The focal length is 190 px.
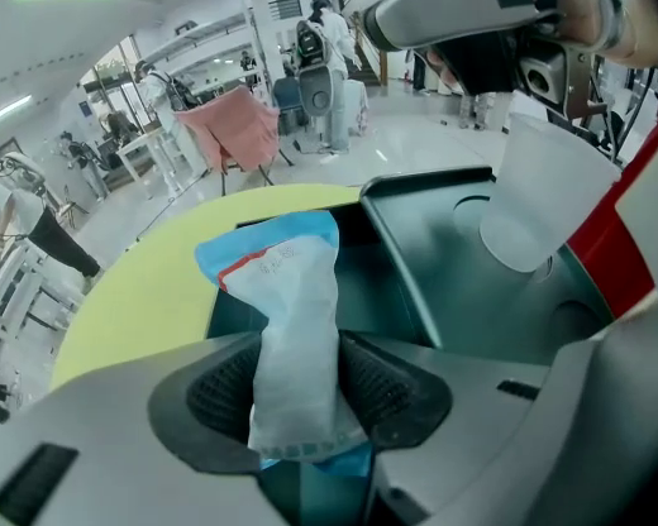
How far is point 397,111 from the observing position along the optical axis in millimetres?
3008

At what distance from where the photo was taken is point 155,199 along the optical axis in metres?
1.907

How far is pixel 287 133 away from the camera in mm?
2792

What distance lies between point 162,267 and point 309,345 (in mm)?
285

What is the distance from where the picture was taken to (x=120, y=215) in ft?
5.845

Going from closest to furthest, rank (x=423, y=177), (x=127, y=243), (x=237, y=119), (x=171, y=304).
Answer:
1. (x=423, y=177)
2. (x=171, y=304)
3. (x=237, y=119)
4. (x=127, y=243)

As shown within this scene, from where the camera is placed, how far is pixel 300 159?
6.853ft

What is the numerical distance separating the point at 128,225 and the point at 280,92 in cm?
305.3

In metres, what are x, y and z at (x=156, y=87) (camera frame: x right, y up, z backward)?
(-1.796, 1.861, -1.036)

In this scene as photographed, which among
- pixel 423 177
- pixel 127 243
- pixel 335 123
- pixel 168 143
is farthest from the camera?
pixel 168 143

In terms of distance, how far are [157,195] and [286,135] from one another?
224.9cm

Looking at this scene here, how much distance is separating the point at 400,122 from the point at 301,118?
1.756 m

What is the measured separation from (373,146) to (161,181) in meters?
3.323

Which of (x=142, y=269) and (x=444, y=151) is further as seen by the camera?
(x=444, y=151)

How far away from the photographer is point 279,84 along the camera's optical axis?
7.539 ft

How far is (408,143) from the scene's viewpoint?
86.29 inches

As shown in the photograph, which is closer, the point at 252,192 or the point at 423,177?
the point at 423,177

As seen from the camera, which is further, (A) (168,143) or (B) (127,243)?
(A) (168,143)

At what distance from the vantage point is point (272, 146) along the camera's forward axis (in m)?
1.449

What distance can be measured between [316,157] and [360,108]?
105.3cm

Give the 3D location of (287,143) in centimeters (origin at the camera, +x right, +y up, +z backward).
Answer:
(-57.3, 177.4, -247.5)

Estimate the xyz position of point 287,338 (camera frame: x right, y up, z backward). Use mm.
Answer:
(-17, -33, -80)

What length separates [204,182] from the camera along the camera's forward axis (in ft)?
6.473
